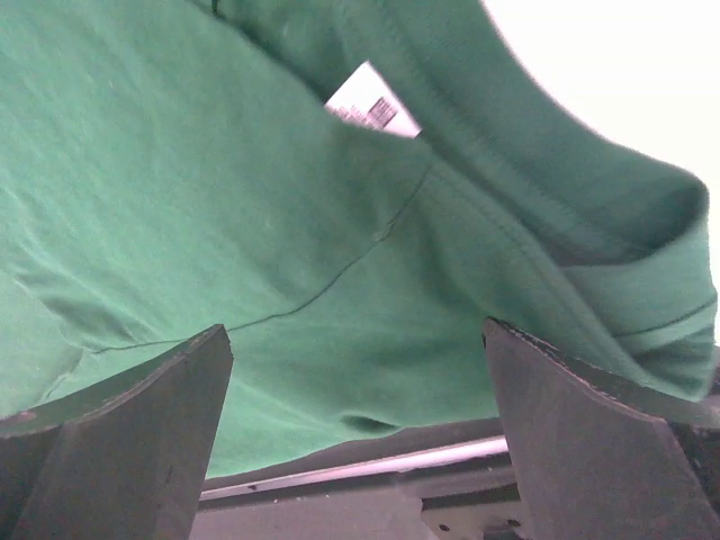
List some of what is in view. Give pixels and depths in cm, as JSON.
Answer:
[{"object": "white label", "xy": [365, 102], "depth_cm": 13.3}]

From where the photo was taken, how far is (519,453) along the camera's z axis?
0.117 m

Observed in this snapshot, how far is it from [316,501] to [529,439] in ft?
0.697

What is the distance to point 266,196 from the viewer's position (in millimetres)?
161

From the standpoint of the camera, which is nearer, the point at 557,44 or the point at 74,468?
the point at 74,468

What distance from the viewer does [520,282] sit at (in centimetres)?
13.8

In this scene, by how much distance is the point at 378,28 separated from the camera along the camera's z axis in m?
0.123

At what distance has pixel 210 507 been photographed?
35.5 cm

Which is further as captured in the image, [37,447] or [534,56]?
[534,56]

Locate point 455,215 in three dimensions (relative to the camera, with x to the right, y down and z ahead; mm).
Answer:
(30, -19, 139)

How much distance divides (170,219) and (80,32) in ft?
0.244

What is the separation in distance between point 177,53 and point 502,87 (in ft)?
0.362

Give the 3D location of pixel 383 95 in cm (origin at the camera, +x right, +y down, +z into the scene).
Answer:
(0.6, -5.4, 13.1)

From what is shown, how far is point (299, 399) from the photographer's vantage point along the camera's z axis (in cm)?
19.9

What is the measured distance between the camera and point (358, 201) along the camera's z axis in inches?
5.88

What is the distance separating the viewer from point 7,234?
233 millimetres

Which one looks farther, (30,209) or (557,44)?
(30,209)

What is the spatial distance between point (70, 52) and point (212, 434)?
0.504 ft
